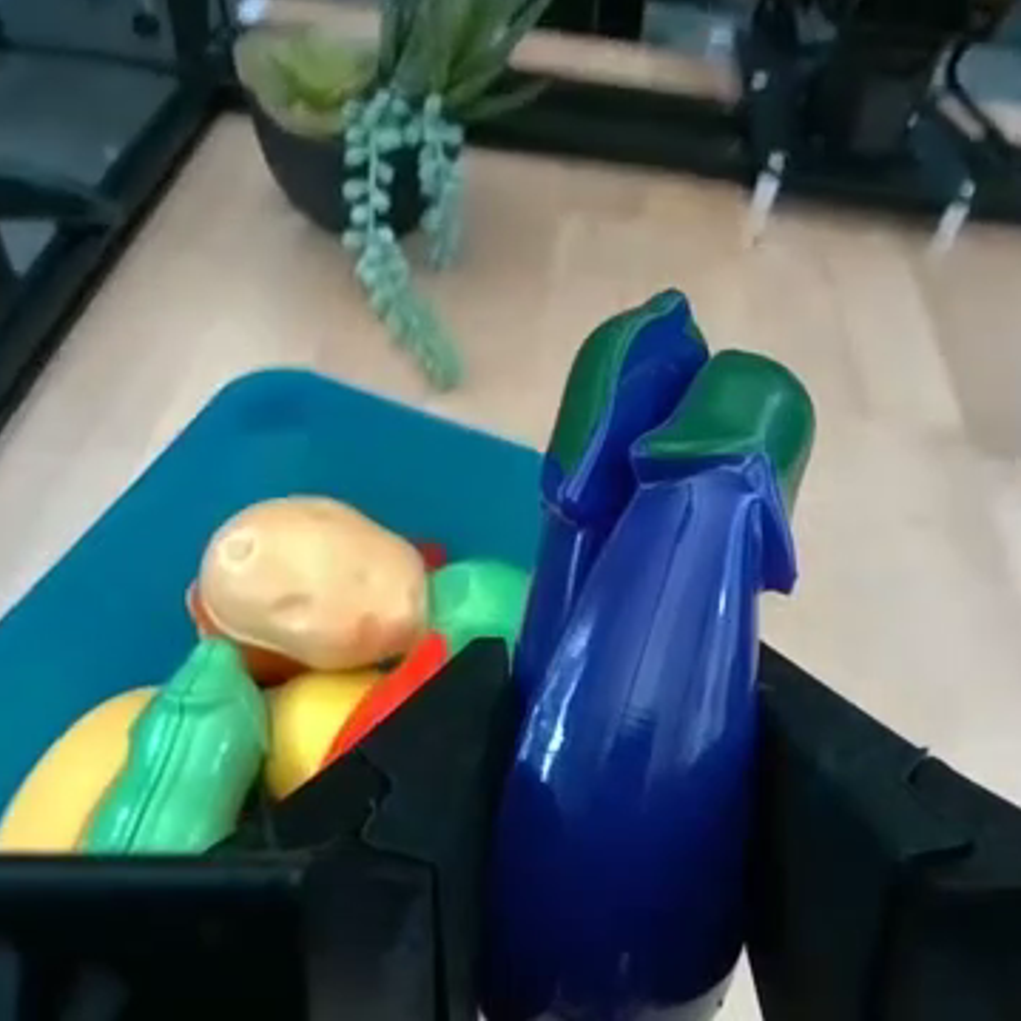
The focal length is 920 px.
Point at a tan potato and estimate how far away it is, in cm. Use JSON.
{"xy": [308, 575], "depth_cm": 22.0}
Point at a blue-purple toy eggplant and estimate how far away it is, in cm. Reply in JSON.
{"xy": [618, 874], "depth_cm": 7.6}
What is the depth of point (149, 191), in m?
0.441
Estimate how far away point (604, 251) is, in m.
0.464
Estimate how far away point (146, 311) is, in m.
0.393
